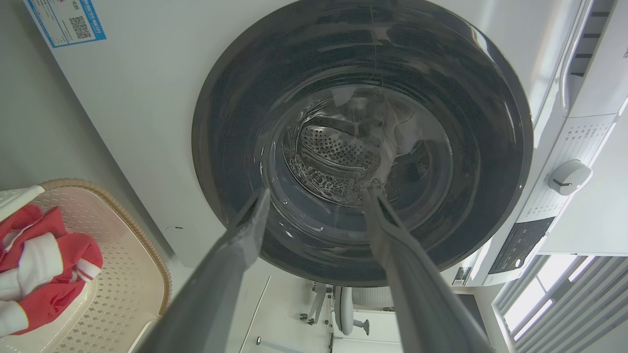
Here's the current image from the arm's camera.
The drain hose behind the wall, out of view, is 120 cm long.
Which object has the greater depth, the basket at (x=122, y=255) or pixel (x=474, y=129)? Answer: The basket at (x=122, y=255)
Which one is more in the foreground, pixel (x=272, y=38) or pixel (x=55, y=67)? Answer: Pixel (x=272, y=38)
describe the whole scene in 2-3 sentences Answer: The view is tilted, with a white front-loader filling most of the frame and its metal drum visible through the round dark-rimmed door. A light perforated basket with red and white cloth sits at the lower left, and two blurry gripper fingers reach in from the bottom. A bright window with slatted shapes near it is at the lower right.
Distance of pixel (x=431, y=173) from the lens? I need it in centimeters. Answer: 35.9 centimeters
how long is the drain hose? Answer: 120 cm
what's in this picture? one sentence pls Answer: A wrist or gripper camera view of a white front-loading washing machine with a dark round door, next to a laundry basket holding red and white fabric.
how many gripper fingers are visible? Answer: Two gripper fingers are visible.
